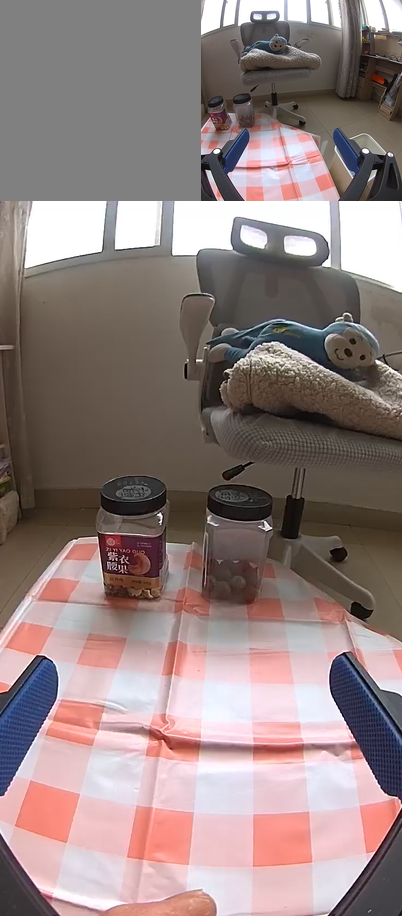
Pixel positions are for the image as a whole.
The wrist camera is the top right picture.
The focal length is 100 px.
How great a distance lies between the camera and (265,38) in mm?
878

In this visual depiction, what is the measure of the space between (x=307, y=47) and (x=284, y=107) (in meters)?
0.871

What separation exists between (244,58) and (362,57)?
1647mm

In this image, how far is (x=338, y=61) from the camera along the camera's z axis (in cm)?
150.8

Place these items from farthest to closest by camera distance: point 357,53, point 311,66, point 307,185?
point 357,53 > point 311,66 > point 307,185

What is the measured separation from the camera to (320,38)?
1.282 metres

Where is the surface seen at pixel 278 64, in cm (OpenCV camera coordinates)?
(-13.4, -21.2, 57.6)

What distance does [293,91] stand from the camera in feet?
4.859

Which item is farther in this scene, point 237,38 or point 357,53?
point 357,53

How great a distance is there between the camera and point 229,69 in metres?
1.051

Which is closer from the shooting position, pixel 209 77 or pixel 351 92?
pixel 209 77

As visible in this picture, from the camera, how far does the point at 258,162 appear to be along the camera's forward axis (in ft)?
0.988

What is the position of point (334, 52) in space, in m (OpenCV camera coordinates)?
(0.520, -0.734, 1.428)

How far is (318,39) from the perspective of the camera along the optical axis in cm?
128.5

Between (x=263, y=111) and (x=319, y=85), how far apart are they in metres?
0.970

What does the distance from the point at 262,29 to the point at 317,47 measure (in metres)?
0.794

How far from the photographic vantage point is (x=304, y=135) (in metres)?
0.456

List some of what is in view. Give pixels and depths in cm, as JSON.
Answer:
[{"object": "white trash bin", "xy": [371, 141], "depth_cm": 40.2}, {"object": "labelled nut jar", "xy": [219, 112], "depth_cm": 38.4}, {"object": "office chair", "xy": [275, 71], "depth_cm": 57.3}]
